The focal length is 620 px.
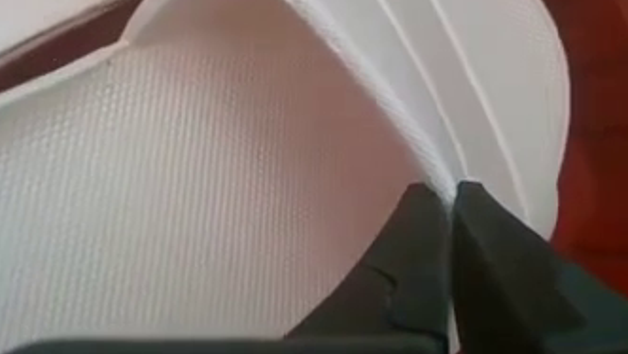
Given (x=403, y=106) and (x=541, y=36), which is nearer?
(x=403, y=106)

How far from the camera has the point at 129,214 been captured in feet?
0.499

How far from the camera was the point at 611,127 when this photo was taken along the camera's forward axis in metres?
0.256

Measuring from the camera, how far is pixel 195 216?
0.158 meters

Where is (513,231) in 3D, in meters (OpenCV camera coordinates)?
(0.027, 0.007, 0.081)

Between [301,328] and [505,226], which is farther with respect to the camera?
[505,226]

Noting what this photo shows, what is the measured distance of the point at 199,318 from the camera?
0.504 ft

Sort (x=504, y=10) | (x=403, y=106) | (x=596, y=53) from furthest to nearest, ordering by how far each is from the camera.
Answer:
(x=596, y=53) → (x=504, y=10) → (x=403, y=106)

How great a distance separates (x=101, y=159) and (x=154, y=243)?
0.076 feet

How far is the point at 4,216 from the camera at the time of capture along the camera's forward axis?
0.139m

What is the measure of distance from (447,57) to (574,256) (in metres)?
0.162

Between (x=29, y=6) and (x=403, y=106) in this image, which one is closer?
(x=403, y=106)

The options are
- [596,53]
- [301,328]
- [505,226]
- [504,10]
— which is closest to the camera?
[301,328]

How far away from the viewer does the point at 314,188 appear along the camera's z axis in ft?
0.526

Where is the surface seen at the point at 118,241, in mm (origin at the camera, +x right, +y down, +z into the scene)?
(-45, 15, 150)

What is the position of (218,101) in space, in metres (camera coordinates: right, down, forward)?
(-0.024, -0.020, 0.161)

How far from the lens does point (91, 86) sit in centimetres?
14.7

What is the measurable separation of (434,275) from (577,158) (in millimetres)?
233

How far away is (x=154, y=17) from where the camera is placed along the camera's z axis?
14.6 cm

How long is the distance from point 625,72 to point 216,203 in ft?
0.577

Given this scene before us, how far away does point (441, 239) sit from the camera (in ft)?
0.273

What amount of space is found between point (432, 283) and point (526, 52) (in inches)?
4.60
